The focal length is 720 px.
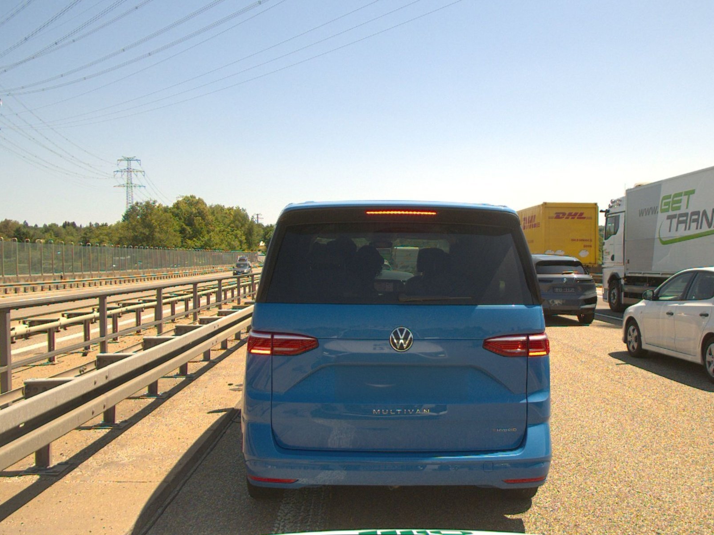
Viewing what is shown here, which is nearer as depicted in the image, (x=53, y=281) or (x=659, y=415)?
(x=659, y=415)

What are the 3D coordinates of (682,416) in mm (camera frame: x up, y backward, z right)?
(-1437, -7186, 3278)

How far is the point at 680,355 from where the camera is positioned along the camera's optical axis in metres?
10.3

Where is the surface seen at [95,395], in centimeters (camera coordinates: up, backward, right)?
(-85, -507, -181)

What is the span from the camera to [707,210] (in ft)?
54.5

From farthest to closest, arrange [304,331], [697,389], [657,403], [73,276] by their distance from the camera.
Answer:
1. [73,276]
2. [697,389]
3. [657,403]
4. [304,331]

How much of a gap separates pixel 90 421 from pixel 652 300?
30.4ft

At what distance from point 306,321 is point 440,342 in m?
0.76

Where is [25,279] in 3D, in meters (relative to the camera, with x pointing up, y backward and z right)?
(-0.79, -51.68, -23.45)

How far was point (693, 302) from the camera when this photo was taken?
10003 millimetres

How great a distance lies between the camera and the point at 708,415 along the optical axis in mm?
7254

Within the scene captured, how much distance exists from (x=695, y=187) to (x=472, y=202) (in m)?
15.0

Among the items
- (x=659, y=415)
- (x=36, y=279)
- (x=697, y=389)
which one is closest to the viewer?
(x=659, y=415)

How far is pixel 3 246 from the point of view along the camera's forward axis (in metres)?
48.9

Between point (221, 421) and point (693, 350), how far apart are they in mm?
6855

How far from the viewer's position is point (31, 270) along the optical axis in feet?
174

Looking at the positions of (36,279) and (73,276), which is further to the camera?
(73,276)

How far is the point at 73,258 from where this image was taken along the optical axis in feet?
200

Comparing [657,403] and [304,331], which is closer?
[304,331]

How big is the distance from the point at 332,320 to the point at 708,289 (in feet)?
26.1

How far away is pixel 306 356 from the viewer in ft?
13.3

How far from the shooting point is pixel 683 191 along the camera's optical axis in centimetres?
1790

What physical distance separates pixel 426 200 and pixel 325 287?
2.74ft
